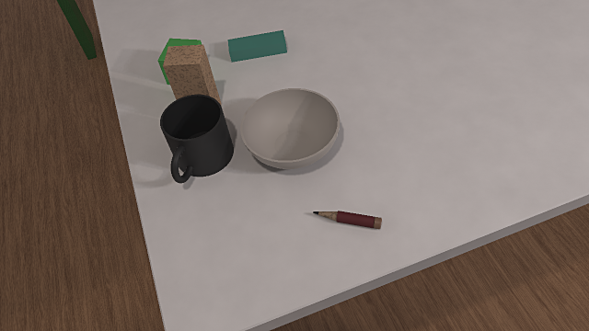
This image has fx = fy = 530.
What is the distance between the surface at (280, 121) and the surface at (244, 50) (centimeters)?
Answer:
17
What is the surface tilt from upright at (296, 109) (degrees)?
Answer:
40
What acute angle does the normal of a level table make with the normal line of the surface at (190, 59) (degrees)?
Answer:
2
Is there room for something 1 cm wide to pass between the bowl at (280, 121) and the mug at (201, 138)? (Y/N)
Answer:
Y
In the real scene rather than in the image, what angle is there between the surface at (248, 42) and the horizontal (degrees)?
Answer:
0
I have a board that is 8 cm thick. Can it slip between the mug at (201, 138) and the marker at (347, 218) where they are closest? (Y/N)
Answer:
Y
